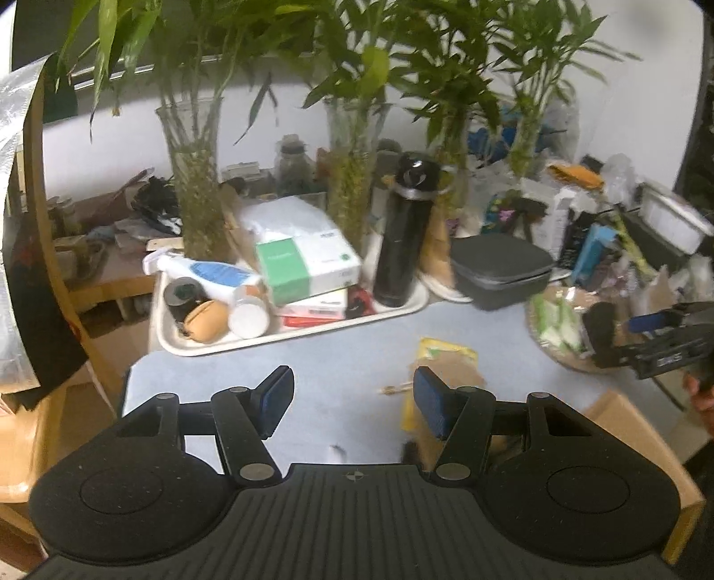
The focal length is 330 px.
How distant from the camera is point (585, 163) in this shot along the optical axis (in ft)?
3.52

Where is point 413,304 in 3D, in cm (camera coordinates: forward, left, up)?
(52.9, -9.4, -1.2)

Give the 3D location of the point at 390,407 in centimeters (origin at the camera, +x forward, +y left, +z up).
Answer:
(38.4, -4.4, -13.4)

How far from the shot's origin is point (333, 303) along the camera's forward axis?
18.56 inches

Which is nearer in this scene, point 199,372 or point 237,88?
point 199,372

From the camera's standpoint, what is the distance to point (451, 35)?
45.4 centimetres

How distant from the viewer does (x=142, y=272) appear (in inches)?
25.46

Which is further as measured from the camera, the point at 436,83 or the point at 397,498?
the point at 436,83

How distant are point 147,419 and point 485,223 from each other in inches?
29.18

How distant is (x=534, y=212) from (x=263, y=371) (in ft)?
2.02

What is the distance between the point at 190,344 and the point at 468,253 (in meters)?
0.47

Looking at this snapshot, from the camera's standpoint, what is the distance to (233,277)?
469 millimetres

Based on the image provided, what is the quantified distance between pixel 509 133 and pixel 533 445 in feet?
3.99

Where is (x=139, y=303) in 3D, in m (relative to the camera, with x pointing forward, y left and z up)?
(0.704, 0.541, -0.018)

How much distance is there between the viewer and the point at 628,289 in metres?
0.56

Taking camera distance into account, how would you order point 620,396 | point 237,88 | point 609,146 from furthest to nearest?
point 609,146, point 237,88, point 620,396

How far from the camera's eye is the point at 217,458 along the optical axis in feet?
0.98

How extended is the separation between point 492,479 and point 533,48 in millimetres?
852

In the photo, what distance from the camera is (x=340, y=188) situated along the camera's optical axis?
0.53 meters

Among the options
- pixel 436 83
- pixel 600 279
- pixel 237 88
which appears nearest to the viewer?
pixel 436 83

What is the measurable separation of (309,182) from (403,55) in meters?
0.44

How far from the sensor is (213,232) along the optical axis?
496mm

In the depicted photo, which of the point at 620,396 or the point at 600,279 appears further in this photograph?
the point at 600,279
